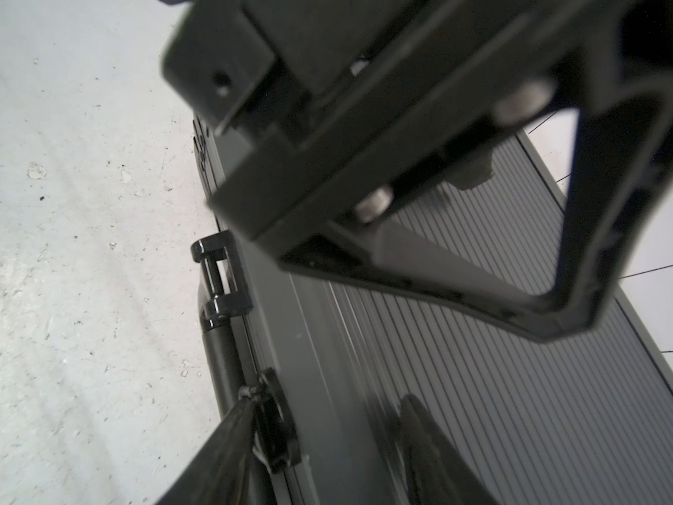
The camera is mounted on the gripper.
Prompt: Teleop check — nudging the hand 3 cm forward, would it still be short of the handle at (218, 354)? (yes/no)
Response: Yes.

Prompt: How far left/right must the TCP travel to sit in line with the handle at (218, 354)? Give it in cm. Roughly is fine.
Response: left by 6

